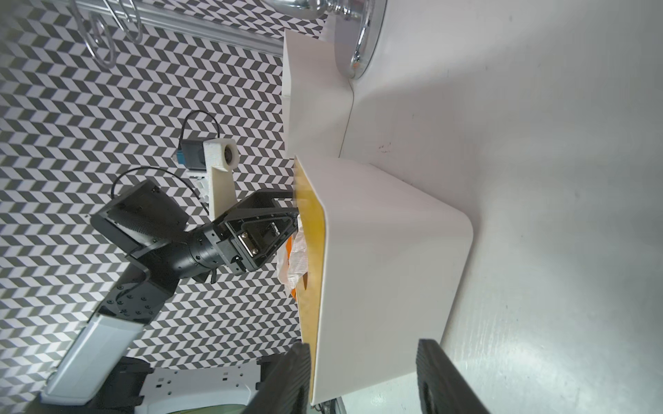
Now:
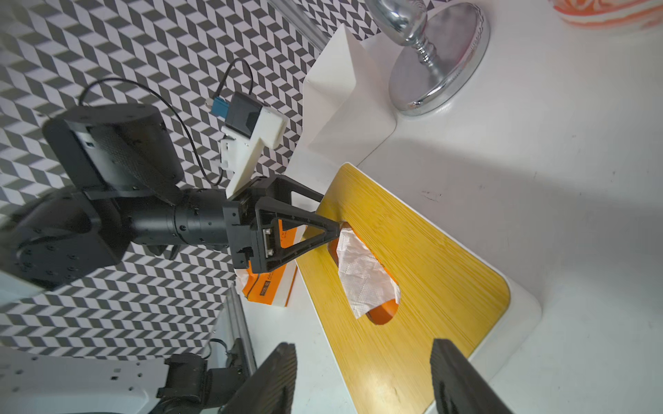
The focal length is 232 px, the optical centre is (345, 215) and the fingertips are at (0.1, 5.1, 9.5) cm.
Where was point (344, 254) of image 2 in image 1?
[298, 235]
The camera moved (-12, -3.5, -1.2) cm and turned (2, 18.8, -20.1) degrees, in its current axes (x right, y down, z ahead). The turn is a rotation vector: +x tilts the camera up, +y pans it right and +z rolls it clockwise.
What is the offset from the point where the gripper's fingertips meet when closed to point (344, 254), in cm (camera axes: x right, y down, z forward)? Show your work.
Match in image 1: (298, 235)
Lens distortion: small
Without the rotation = (298, 235) rotated by (-2, -18.8, 20.1) degrees = (205, 212)
Disparity in x = 205 - 344 = -139 px
Pixels from centre = 205 - 345 = -140 px
Depth = (focal length · move right - pixels from centre · move ahead) / disparity = (232 · (-12) - (-140) · (-1.2)) / (-139) = (-2784 - 168) / (-139) = -2952 / (-139) = 21.2 cm
Right of the camera ≈ -0.1 cm
Down from the camera ≈ 3.3 cm
Offset = (right, down, depth) - fingertips = (-0.1, 3.3, 21.2) - (0.1, 5.1, 9.5) = (-0.2, -1.8, 11.7) cm
Between the fingers? no
